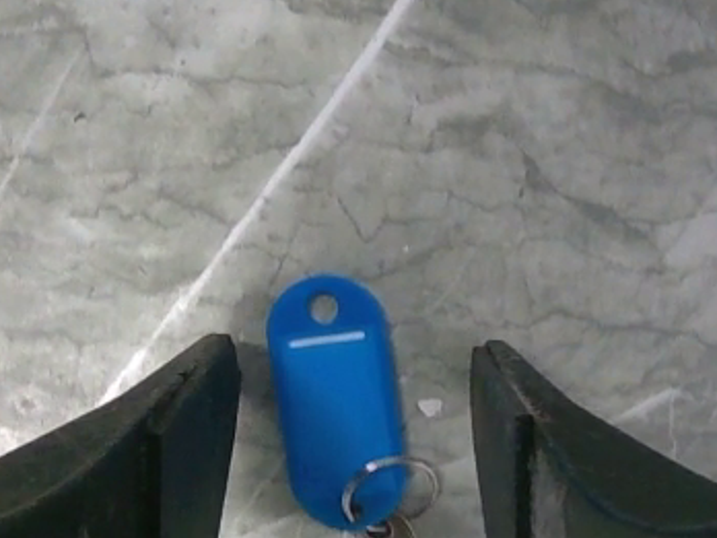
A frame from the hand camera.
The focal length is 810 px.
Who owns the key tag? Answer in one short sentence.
The photo can't show who owns the key tag.
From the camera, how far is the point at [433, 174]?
The depth is 0.147 meters.
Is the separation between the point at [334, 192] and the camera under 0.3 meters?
yes
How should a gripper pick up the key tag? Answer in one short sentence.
Close the fingers gently on the long sides of the tag, keeping clear of the metal ring.
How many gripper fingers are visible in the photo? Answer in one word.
Two
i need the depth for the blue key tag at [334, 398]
Approximately 0.150 meters.
